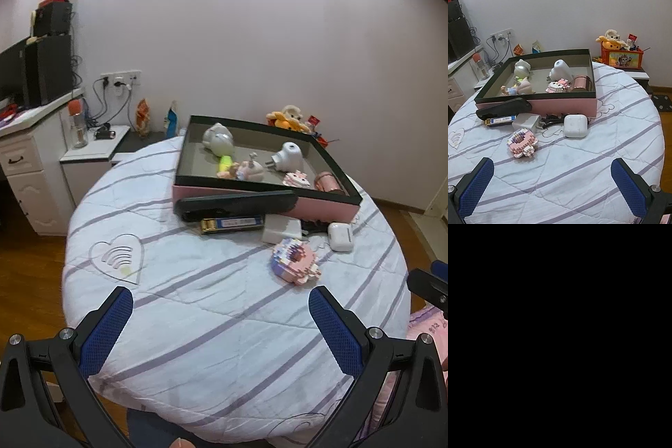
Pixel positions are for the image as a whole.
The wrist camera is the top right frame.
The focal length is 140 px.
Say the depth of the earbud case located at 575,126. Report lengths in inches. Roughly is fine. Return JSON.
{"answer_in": 9}
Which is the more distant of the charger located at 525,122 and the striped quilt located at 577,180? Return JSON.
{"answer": "charger"}
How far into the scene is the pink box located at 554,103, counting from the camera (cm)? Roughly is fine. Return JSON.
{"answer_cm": 27}
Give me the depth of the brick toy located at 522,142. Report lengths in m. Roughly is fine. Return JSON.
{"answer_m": 0.23}
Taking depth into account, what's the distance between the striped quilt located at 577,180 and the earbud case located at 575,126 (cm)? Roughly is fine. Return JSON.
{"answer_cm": 9}
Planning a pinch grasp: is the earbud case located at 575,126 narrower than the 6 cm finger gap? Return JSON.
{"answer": true}
